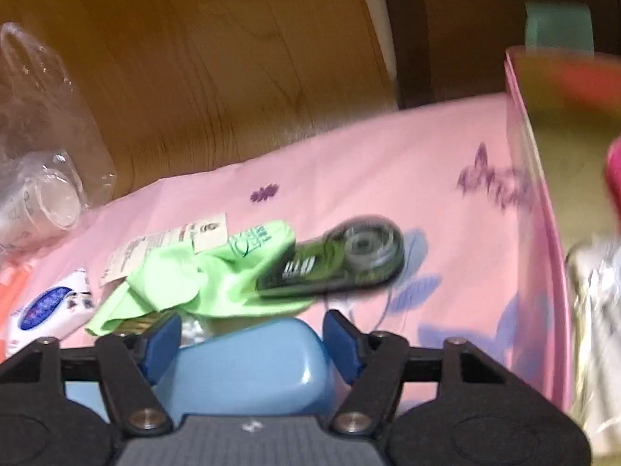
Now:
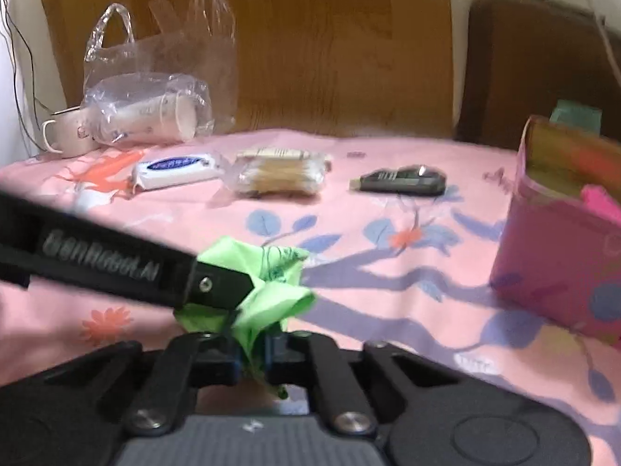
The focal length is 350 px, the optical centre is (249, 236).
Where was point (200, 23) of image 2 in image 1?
[27, 81]
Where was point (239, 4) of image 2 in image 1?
[58, 37]
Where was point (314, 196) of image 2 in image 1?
hidden
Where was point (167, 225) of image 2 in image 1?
hidden
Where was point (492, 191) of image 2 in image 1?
[481, 215]
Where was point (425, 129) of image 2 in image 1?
[354, 97]
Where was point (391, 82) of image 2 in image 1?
[285, 53]
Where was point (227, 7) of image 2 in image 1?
[46, 48]
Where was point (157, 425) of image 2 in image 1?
on the gripper
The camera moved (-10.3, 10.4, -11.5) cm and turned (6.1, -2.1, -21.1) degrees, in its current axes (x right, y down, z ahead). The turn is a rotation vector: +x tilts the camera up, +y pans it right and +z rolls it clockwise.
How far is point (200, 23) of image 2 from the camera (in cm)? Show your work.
Match in image 1: (27, 81)
Lens distortion: too large to triangulate
Estimated depth ≈ 48.7 cm
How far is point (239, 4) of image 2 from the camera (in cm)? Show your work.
Match in image 1: (58, 37)
Lens distortion: too large to triangulate
Estimated depth ≈ 45.9 cm
